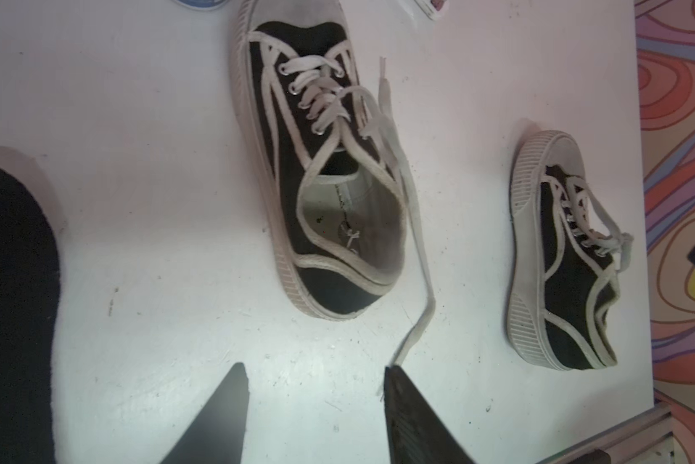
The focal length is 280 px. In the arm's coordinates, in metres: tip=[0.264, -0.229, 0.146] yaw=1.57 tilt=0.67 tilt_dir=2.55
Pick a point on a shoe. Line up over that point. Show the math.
Shoe: at (565, 289)
Spot straight below the gripper: (242, 304)
Error right in the picture ≈ 0.296 m
Error up in the picture ≈ 0.002 m
Picture right, in the arm's axes = (cos(yaw), sin(yaw)) = (cos(1.57), sin(1.57)) = (0.001, 1.000)
Picture up, in the arm's axes = (-sin(yaw), cos(yaw)) = (-1.000, 0.001)
Move = error right × picture right + error up × picture up = 0.296 × (0.001, 1.000) + 0.002 × (-1.000, 0.001) = (-0.002, 0.296) m
Goal = tip + move = (0.264, -0.229) + (-0.002, 0.296) = (0.262, 0.067) m
Length of the move = √((-0.002)² + 0.296²) = 0.296 m
Already lined up (within 0.02 m)? 0.296 ≥ 0.02, so no
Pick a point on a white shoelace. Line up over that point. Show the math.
White shoelace: at (324, 94)
Spot straight below the gripper: (242, 304)
Error right in the picture ≈ 0.040 m
Error up in the picture ≈ 0.134 m
Picture right, in the arm's axes = (cos(yaw), sin(yaw)) = (cos(1.57), sin(1.57)) = (0.001, 1.000)
Picture up, in the arm's axes = (-sin(yaw), cos(yaw)) = (-1.000, 0.001)
Move = error right × picture right + error up × picture up = 0.040 × (0.001, 1.000) + 0.134 × (-1.000, 0.001) = (-0.134, 0.040) m
Goal = tip + move = (0.264, -0.229) + (-0.134, 0.040) = (0.130, -0.189) m
Length of the move = √((-0.134)² + 0.040²) = 0.140 m
Already lined up (within 0.02 m)? 0.140 ≥ 0.02, so no
